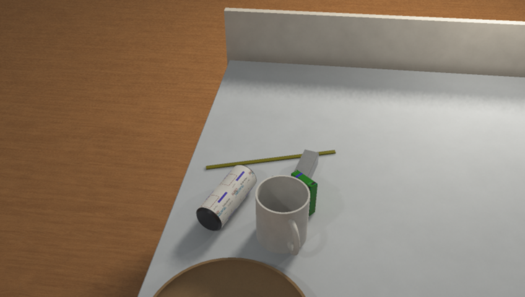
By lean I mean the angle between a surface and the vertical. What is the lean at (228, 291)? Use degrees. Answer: around 90 degrees
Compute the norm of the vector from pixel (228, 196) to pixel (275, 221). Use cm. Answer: around 12.1 cm
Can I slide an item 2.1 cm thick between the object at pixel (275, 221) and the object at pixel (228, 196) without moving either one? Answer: yes
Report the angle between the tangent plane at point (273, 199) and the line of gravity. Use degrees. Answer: around 0 degrees
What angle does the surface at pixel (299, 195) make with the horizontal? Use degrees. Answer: around 90 degrees
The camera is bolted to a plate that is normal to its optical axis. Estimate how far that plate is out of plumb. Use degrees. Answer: around 39 degrees
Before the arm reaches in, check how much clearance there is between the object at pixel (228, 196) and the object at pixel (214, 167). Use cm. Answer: around 4.8 cm
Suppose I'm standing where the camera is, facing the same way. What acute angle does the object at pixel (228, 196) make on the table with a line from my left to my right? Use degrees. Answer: around 62 degrees
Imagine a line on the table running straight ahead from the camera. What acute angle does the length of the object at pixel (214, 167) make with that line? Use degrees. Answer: around 80 degrees
